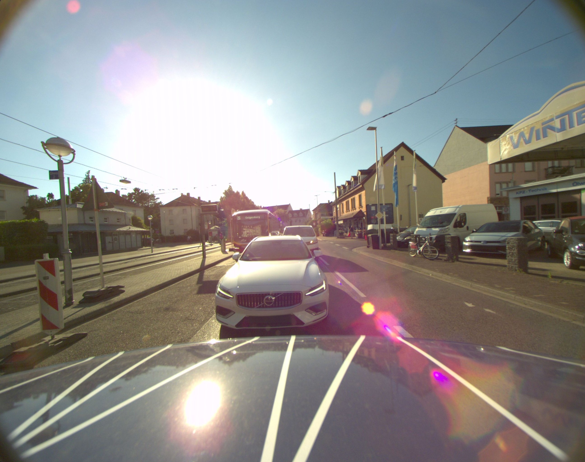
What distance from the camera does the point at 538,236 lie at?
8979 mm

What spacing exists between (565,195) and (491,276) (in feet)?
48.5

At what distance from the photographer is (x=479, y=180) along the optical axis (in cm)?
3056

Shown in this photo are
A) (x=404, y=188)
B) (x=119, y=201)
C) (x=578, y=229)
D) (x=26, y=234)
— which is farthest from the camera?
(x=119, y=201)

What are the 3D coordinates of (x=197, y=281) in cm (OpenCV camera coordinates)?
(-352, 177, 750)

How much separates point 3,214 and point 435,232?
51962mm

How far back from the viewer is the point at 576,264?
220 inches

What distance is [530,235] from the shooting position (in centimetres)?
870

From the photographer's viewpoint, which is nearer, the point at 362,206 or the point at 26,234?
the point at 26,234

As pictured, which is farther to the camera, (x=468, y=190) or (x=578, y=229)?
(x=468, y=190)

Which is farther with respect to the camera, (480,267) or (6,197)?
(6,197)

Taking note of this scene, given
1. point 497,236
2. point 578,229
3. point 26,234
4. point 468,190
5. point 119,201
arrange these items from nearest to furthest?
point 578,229, point 497,236, point 26,234, point 468,190, point 119,201

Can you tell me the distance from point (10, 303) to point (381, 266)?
12.6 metres

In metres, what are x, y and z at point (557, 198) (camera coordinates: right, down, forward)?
(18.08, -2.41, 14.06)

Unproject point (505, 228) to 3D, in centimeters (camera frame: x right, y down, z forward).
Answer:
(1049, -23, 1017)

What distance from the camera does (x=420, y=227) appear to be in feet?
39.6

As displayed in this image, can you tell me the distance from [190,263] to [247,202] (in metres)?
58.4

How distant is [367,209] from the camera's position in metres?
28.7

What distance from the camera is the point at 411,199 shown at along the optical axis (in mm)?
28989

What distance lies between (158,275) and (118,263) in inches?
374

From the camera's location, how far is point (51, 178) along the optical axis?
15.2ft

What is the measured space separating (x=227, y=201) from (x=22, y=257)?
3898cm

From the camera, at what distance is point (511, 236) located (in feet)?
26.9
